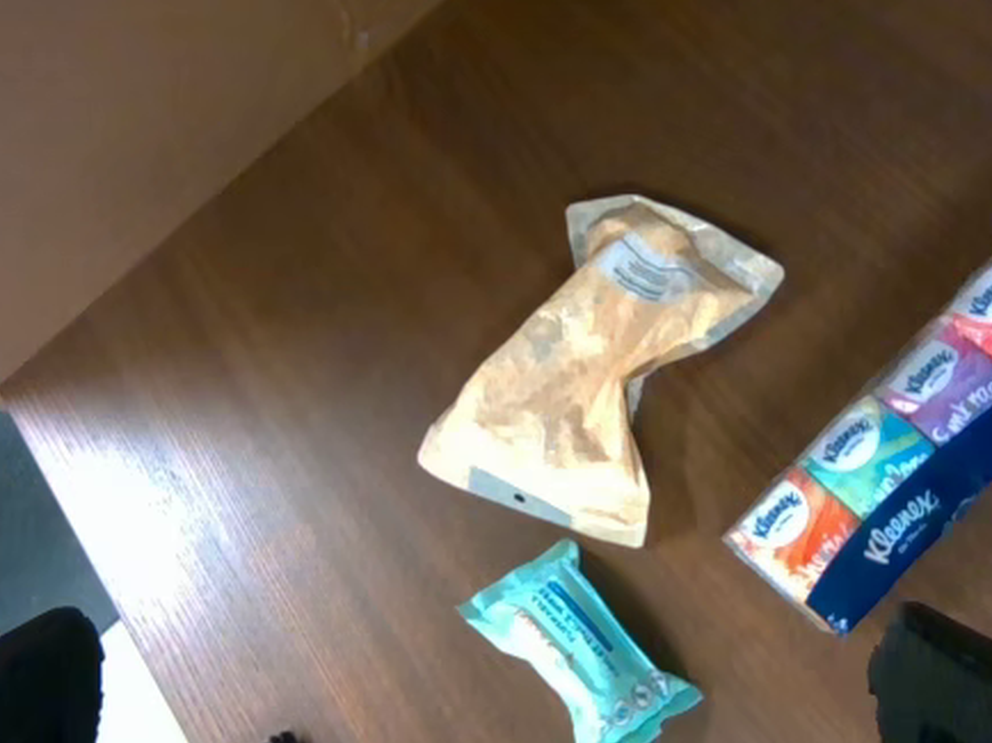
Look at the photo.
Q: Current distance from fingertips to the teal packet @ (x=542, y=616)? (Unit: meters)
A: 0.326 meters
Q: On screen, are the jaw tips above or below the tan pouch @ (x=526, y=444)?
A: below
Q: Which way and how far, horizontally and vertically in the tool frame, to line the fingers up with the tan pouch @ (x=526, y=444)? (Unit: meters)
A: right by 0.006 meters, down by 0.155 meters
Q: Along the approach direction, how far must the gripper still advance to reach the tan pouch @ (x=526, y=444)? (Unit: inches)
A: 12.5 inches
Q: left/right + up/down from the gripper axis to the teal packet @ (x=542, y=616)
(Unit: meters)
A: right by 0.015 meters, down by 0.219 meters
